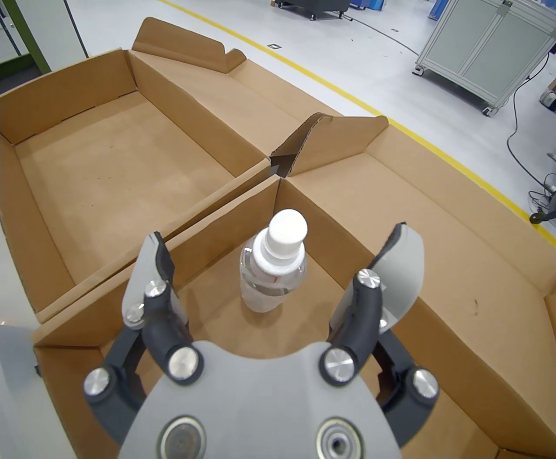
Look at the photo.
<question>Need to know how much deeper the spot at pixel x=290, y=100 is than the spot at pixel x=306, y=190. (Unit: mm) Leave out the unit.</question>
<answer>201</answer>
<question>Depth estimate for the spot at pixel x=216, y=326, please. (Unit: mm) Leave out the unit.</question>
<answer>188</answer>
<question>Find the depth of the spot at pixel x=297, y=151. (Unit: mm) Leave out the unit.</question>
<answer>200</answer>
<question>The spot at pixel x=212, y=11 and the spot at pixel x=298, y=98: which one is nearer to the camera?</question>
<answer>spot at pixel x=298, y=98</answer>
